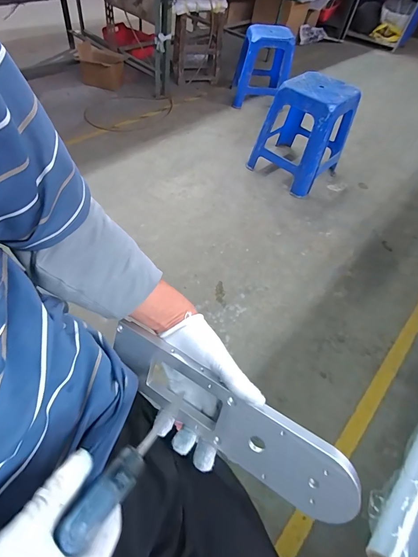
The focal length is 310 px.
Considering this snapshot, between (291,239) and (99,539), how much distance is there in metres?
1.144

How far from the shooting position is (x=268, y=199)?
4.532ft

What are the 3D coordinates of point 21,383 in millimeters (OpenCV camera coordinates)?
(-164, 87, 270)

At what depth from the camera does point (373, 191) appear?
1387mm

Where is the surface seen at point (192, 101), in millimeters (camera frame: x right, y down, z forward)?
(-106, -1112, 1741)

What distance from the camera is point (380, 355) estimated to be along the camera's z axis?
1.034 meters

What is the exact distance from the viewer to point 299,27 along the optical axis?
2.023 m

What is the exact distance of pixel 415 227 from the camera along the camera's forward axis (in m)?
1.269

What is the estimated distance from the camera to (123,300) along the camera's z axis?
37.2 cm

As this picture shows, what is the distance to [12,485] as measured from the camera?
0.282m

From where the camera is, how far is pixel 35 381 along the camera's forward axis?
0.275 metres

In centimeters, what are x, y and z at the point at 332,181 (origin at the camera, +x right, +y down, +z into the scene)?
(56.4, -45.9, 141.3)

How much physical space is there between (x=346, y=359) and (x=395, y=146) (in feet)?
3.895

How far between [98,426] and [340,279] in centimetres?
101.9

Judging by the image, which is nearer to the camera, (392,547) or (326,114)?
(392,547)

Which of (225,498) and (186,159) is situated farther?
(186,159)

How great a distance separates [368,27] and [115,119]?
1841mm

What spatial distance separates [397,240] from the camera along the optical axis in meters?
1.241

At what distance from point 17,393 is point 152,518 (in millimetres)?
202

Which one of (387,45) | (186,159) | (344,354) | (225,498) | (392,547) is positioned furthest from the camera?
(387,45)

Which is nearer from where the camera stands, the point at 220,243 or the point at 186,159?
the point at 220,243

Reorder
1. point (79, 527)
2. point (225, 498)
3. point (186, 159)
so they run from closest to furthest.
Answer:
1. point (79, 527)
2. point (225, 498)
3. point (186, 159)

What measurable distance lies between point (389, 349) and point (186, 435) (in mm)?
861
